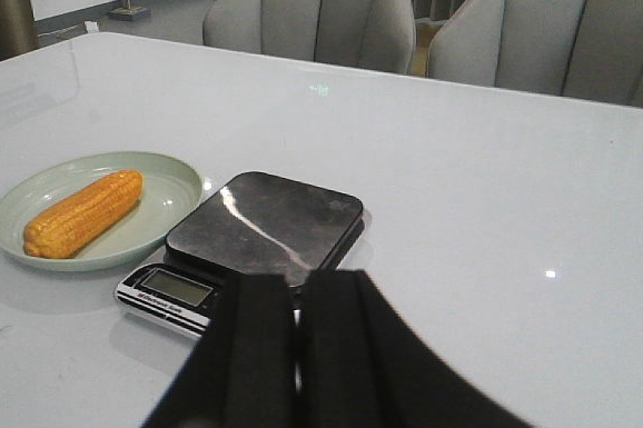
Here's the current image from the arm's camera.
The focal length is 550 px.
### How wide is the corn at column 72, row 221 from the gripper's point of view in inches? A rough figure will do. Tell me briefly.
Around 2 inches, I'd say.

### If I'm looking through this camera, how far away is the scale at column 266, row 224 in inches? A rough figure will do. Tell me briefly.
The depth is 19 inches.

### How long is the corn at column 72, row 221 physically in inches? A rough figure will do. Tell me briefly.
Roughly 5 inches at its longest.

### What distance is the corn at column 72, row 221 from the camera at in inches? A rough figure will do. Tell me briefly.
The corn at column 72, row 221 sits about 19 inches away.

